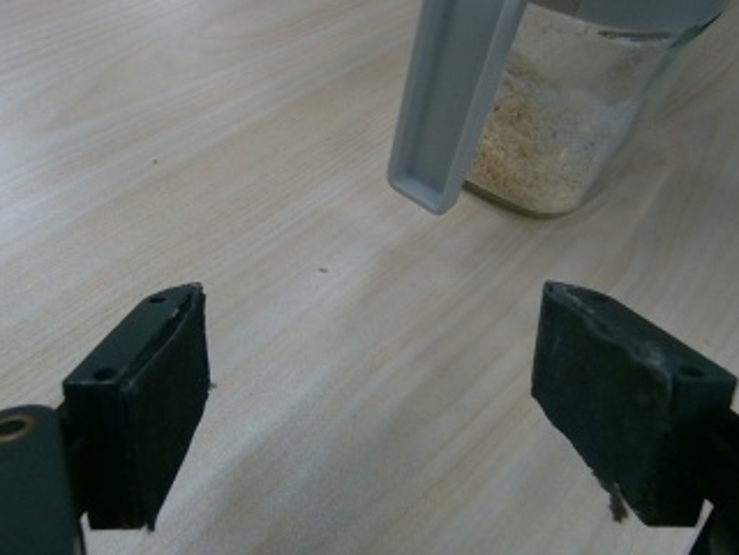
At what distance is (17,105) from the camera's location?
0.645ft

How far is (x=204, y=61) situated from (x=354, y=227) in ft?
0.395

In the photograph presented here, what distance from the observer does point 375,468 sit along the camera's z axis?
4.98 inches

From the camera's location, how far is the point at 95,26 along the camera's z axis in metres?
0.237

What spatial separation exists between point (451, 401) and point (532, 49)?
0.097 m

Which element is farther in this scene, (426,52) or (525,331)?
(525,331)

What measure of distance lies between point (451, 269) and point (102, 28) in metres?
0.209

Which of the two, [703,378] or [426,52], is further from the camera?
[426,52]

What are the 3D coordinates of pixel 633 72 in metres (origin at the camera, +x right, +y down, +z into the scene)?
(0.069, -0.053, 0.136)

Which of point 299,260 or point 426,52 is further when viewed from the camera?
point 299,260

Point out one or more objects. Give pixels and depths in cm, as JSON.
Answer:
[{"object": "jar", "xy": [566, 123], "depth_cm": 15.0}]

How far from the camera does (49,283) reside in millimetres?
148

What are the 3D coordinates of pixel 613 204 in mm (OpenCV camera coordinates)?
(89, -27, 190)

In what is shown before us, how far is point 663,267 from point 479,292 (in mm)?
66

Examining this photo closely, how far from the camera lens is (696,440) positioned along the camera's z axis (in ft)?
0.224

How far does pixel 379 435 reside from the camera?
0.132 m

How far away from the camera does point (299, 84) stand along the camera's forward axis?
221 millimetres

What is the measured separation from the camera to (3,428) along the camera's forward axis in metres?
0.061
